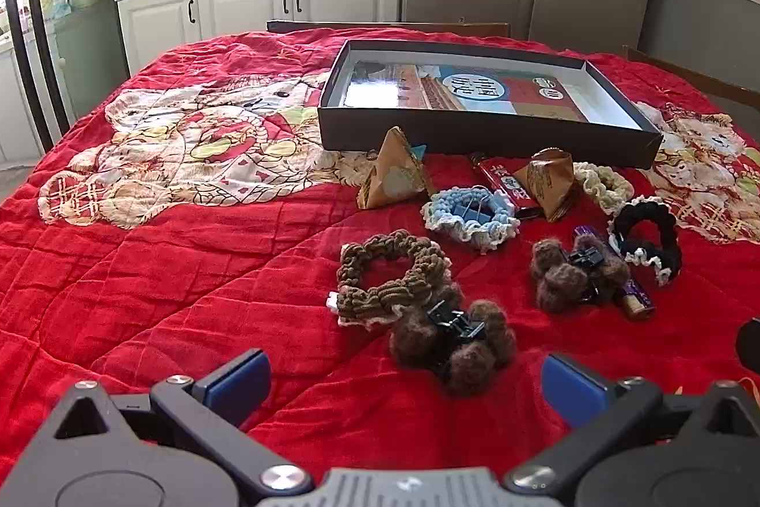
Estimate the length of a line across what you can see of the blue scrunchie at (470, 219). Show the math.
Real size ≈ 6.6 cm
Edge pixels: (431, 196), (518, 233)
Apparent size = √((518 − 431)² + (233 − 196)²) = 95 px
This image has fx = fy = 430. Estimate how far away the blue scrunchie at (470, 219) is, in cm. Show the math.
Depth = focal length × real size / apparent size = 430 × 6.6 / 95 = 29.9 cm
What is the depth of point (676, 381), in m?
0.201
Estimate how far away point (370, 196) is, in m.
0.302
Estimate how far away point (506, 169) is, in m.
0.351
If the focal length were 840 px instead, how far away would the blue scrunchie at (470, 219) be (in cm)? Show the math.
Depth = focal length × real size / apparent size = 840 × 6.6 / 95 = 58.4 cm
